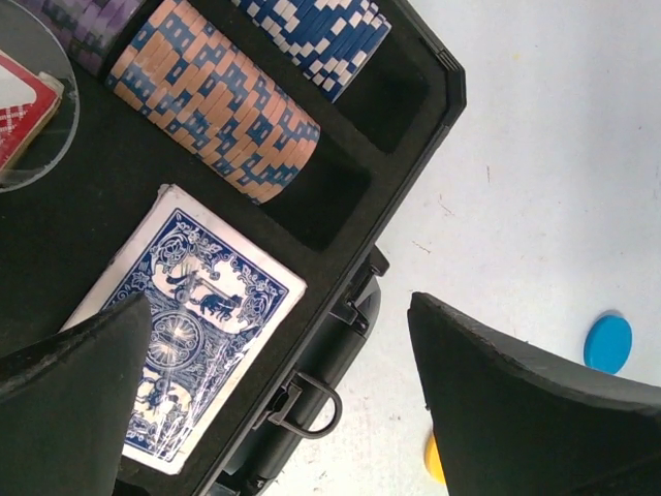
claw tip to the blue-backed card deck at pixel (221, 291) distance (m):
0.026
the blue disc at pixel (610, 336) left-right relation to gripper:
right
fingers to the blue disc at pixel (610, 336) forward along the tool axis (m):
0.087
